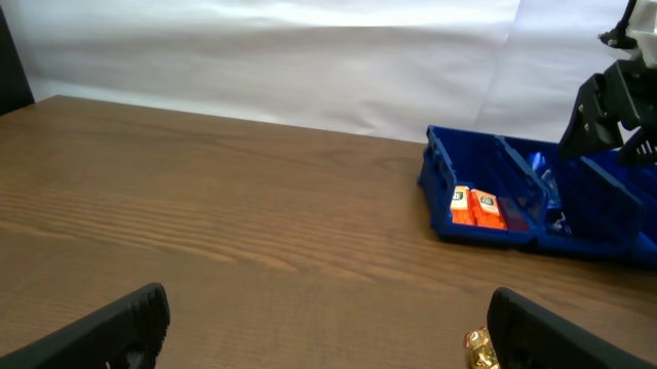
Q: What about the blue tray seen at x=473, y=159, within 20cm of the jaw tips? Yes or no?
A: no
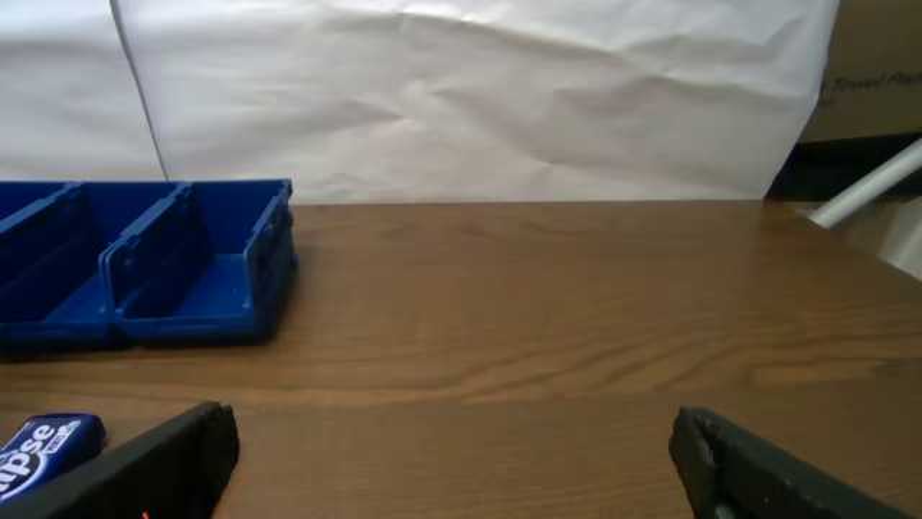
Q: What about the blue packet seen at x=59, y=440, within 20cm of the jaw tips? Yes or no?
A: no
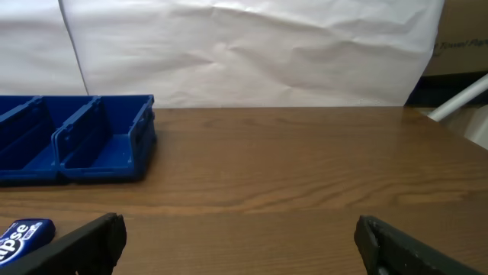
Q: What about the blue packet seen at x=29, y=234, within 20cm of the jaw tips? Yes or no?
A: no
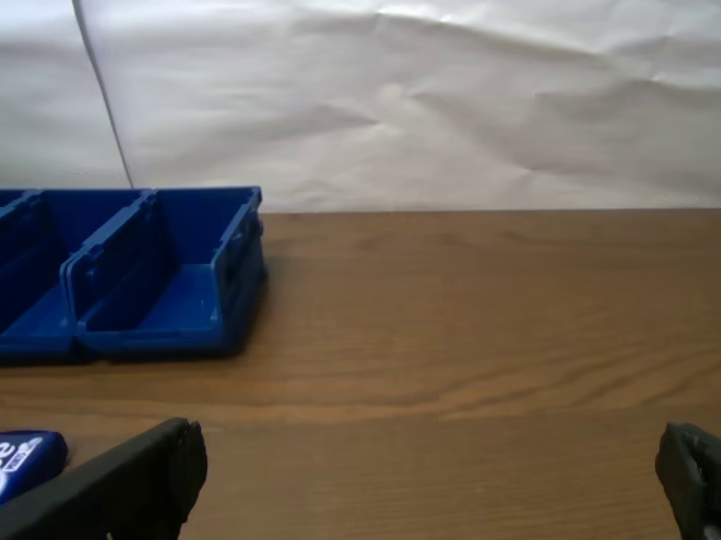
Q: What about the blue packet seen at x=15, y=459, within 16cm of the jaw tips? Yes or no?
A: no
